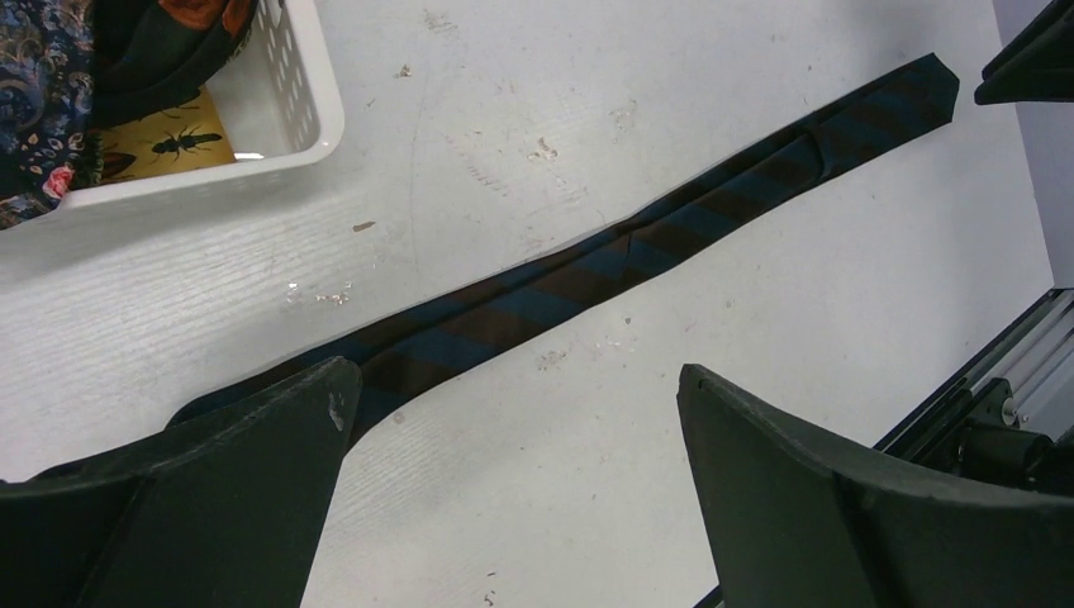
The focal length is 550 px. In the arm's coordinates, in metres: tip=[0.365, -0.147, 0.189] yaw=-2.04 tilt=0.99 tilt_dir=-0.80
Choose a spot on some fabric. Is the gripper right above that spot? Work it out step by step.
Fabric: at (431, 342)
Going straight down, the gripper lands at: (389, 346)
Error right in the picture ≈ 0.023 m
Error up in the picture ≈ 0.003 m
Picture right, in the arm's axes = (cos(yaw), sin(yaw)) = (cos(-2.04), sin(-2.04)) = (-0.452, -0.892)
Picture up, in the arm's axes = (-sin(yaw), cos(yaw)) = (0.892, -0.452)
Move = error right * picture right + error up * picture up = 0.023 * (-0.452, -0.892) + 0.003 * (0.892, -0.452) = (-0.008, -0.022) m
Goal = tip + move = (0.365, -0.147) + (-0.008, -0.022) = (0.357, -0.169) m
Length of the move = sqrt((-0.008)^2 + (-0.022)^2) = 0.023 m
Lined up (within 0.02 m)? 0.023 >= 0.02, so no
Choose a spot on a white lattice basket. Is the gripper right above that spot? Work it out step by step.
White lattice basket: at (277, 114)
Going straight down, the gripper lands at: (389, 346)
Error right in the picture ≈ -0.061 m
Error up in the picture ≈ 0.120 m
Picture right, in the arm's axes = (cos(yaw), sin(yaw)) = (cos(-2.04), sin(-2.04)) = (-0.452, -0.892)
Picture up, in the arm's axes = (-sin(yaw), cos(yaw)) = (0.892, -0.452)
Move = error right * picture right + error up * picture up = -0.061 * (-0.452, -0.892) + 0.120 * (0.892, -0.452) = (0.135, 0.000) m
Goal = tip + move = (0.365, -0.147) + (0.135, 0.000) = (0.500, -0.147) m
Length of the move = sqrt(0.135^2 + 0.000^2) = 0.135 m
Lined up (within 0.02 m)? 0.135 >= 0.02, so no
